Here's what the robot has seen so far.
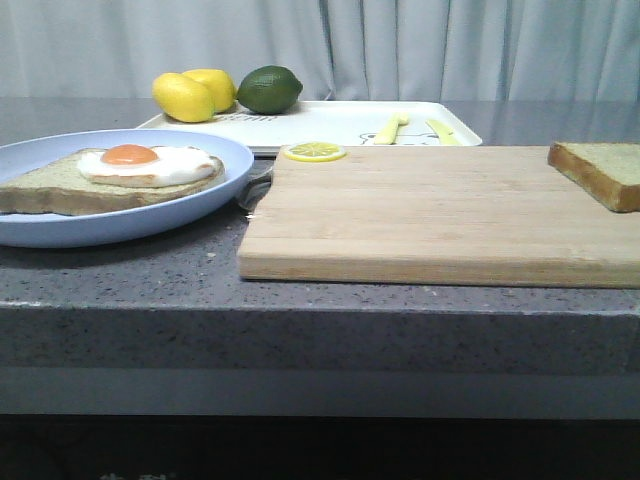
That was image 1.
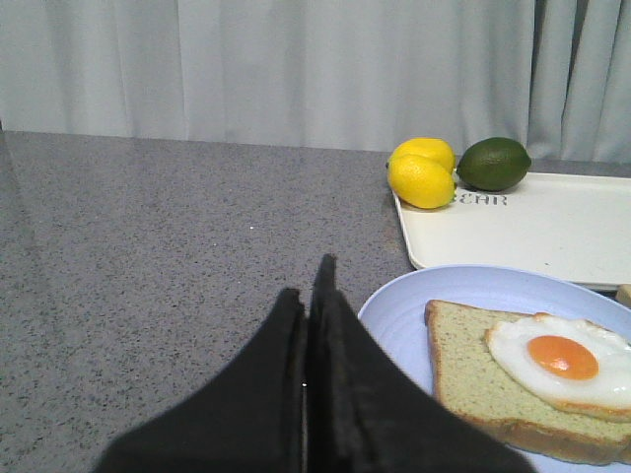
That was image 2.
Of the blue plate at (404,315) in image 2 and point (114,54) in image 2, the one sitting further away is point (114,54) in image 2.
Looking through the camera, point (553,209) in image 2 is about 0.58 meters away.
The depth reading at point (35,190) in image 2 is 0.58 meters.
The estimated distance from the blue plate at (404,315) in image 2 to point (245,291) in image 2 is 0.14 meters.
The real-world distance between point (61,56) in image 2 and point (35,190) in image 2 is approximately 0.24 meters.
